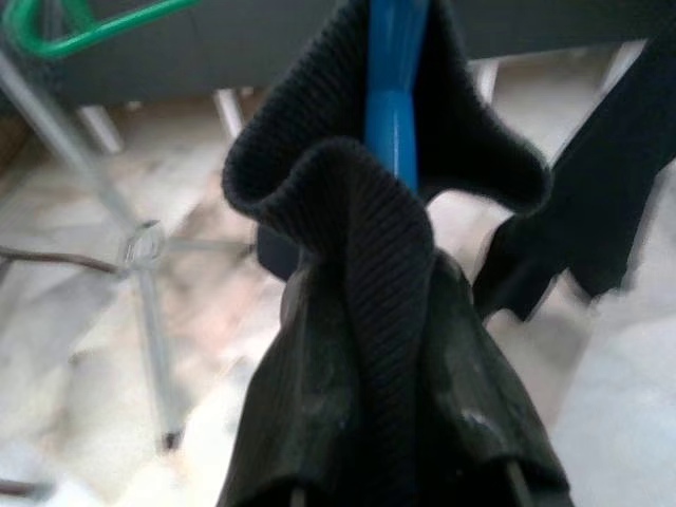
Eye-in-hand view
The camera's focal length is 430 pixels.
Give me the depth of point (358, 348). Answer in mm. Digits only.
60
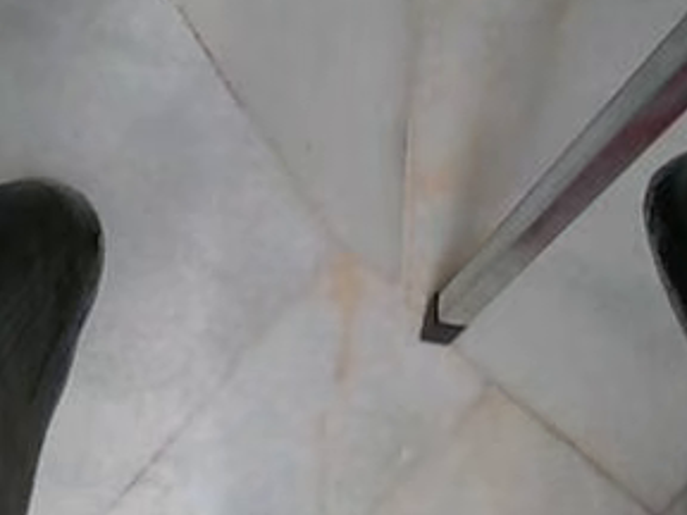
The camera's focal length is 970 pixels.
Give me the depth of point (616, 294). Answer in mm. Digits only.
707
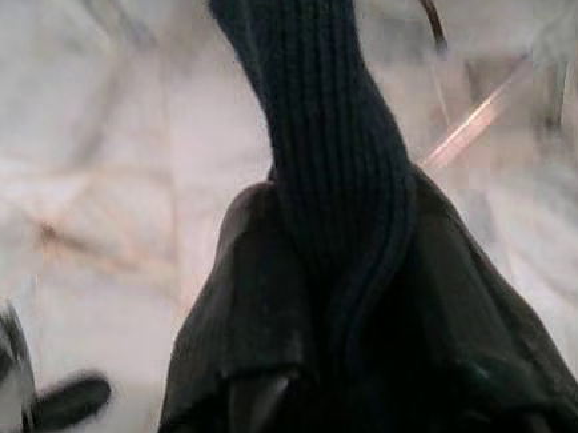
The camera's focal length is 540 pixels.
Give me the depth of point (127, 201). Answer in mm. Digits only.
876
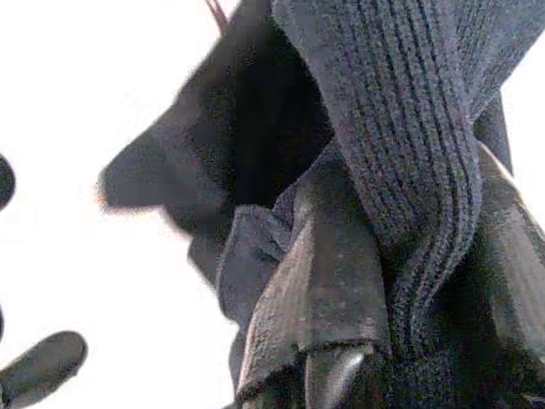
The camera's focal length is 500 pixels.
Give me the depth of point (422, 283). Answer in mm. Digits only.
60
